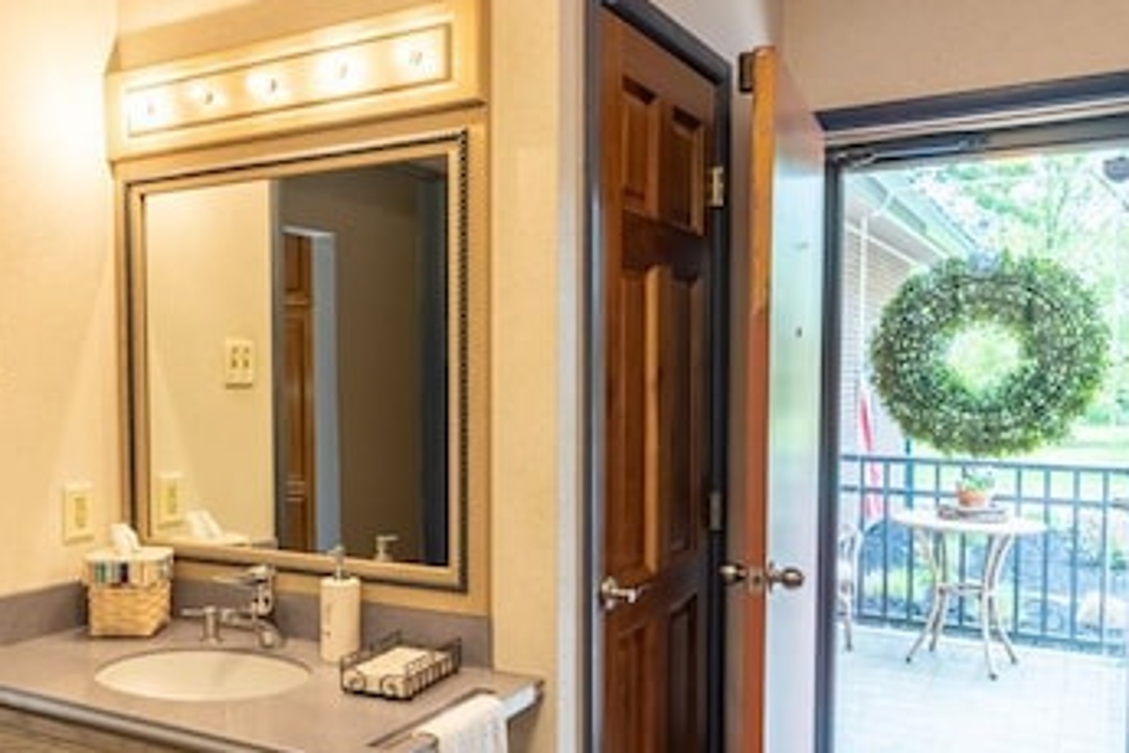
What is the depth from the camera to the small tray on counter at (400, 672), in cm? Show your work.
Opposite edges: (340, 663), (459, 671)
Real size parallel to the image plane: about 19.5 cm
Apparent size = sqrt((459 - 340)^2 + (671 - 663)^2) = 119 px
Focal length: about 1100 px
Depth = focal length * real size / apparent size = 1100 * 19.5 / 119 = 180.3 cm
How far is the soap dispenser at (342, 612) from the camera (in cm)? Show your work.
Opposite edges: (341, 545), (339, 665)
Real size parallel to the image plane: about 21.4 cm
Apparent size = sqrt((341 - 339)^2 + (665 - 545)^2) = 120 px
Depth = focal length * real size / apparent size = 1100 * 21.4 / 120 = 196.2 cm
